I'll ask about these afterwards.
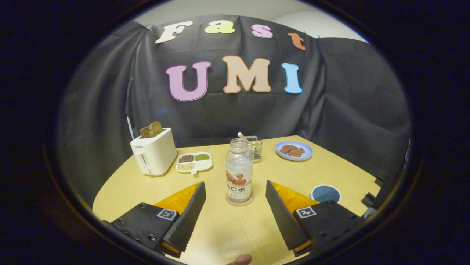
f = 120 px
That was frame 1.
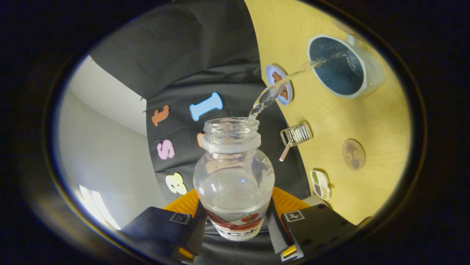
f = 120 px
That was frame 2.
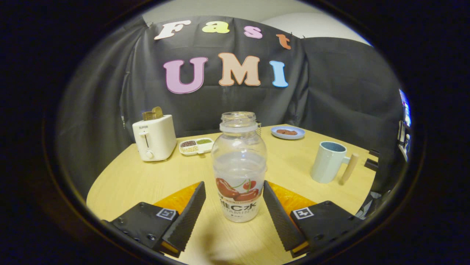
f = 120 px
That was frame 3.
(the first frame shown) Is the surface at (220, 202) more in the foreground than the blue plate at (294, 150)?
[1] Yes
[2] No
1
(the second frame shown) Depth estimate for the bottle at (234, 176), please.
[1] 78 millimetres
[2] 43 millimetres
1
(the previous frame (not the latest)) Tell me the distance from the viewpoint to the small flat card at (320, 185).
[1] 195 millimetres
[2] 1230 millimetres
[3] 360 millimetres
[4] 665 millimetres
3
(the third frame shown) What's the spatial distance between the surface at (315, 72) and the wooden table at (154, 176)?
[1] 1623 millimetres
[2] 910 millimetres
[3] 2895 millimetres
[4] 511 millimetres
1
